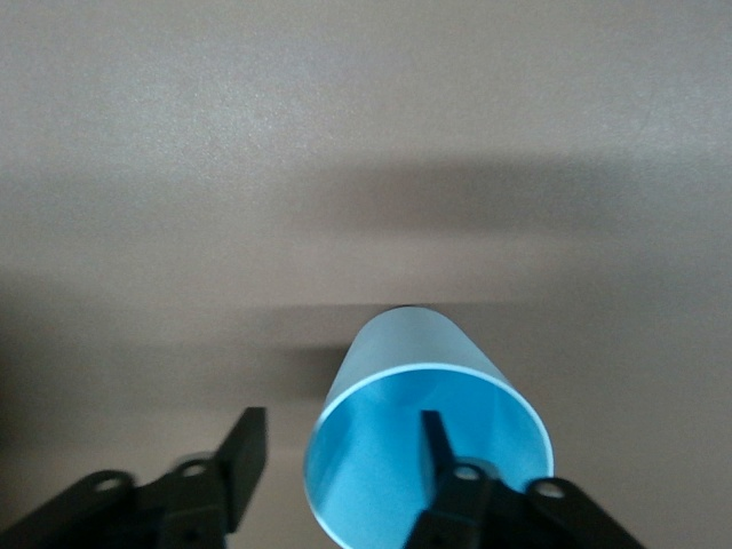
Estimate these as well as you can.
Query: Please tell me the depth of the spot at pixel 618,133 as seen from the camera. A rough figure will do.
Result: 19 centimetres
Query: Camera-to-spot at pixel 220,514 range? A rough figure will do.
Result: 9 centimetres
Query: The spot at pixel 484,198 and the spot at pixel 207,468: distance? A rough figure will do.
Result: 15 centimetres
